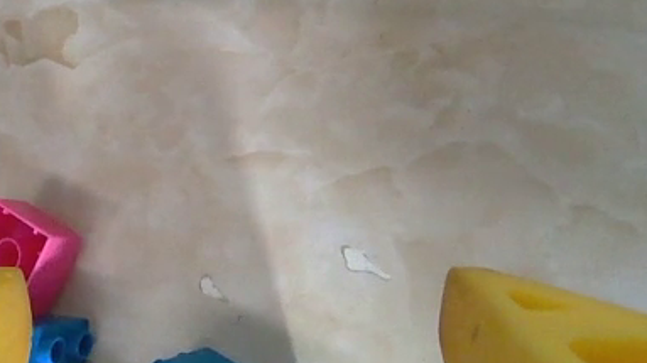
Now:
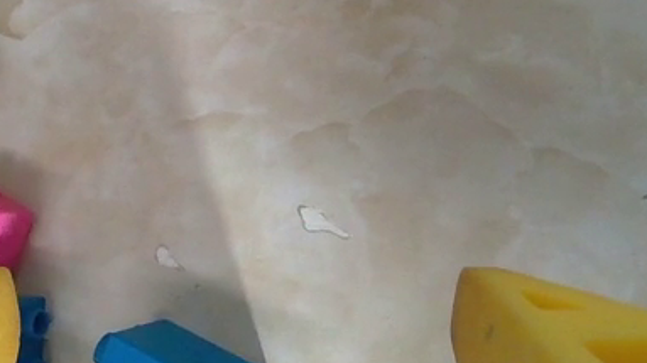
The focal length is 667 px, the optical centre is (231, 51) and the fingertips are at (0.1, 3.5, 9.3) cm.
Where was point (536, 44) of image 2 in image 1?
[576, 106]
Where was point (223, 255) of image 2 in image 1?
[267, 289]
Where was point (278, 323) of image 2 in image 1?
[318, 358]
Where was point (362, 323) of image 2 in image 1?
out of view
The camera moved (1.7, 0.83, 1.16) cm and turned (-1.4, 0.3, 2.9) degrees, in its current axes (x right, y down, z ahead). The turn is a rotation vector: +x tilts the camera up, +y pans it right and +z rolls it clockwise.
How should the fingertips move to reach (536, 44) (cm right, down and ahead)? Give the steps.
Match in image 1: (576, 106)
Lens distortion: small
With the camera's turn undone = (576, 106) rotated by (1.4, -0.3, -2.9) degrees = (573, 72)
Shift in x = 573 - 536 = 37 px
Pixels from centre = 573 - 231 = 342 px
Depth = (focal length * move right - pixels from centre * move ahead) / shift = (667 * 1.7 - 342 * 1.16) / 37 = (1133.9 - 396.72) / 37 = 737.18 / 37 = 19.9 cm
Right of the camera = (x - centre x) * depth / focal length = (536 - 231) * 19.9 / 667 = 9.1 cm
Down from the camera = (y - centre y) * depth / focal length = (44 - 51) * 19.9 / 667 = -0.2 cm
Offset = (right, down, depth) - fingertips = (9.1, -0.2, 19.9) - (0.1, 3.5, 9.3) = (9.0, -3.7, 10.6) cm
Between the fingers? no
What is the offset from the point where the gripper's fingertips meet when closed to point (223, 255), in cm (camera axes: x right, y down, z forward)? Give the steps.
Match in image 1: (267, 289)
Lens distortion: small
With the camera's turn undone = (267, 289) rotated by (1.4, -0.3, -2.9) degrees = (275, 269)
Shift in x = 275 - 223 = 52 px
Pixels from centre = 275 - 231 = 44 px
Depth = (focal length * move right - pixels from centre * move ahead) / shift = (667 * 1.7 - 44 * 1.16) / 52 = (1133.9 - 51.04) / 52 = 1082.86 / 52 = 20.8 cm
Right of the camera = (x - centre x) * depth / focal length = (223 - 231) * 20.8 / 667 = -0.2 cm
Down from the camera = (y - centre y) * depth / focal length = (255 - 51) * 20.8 / 667 = 6.4 cm
Offset = (right, down, depth) - fingertips = (-0.2, 6.4, 20.8) - (0.1, 3.5, 9.3) = (-0.3, 2.9, 11.5) cm
Between the fingers? no
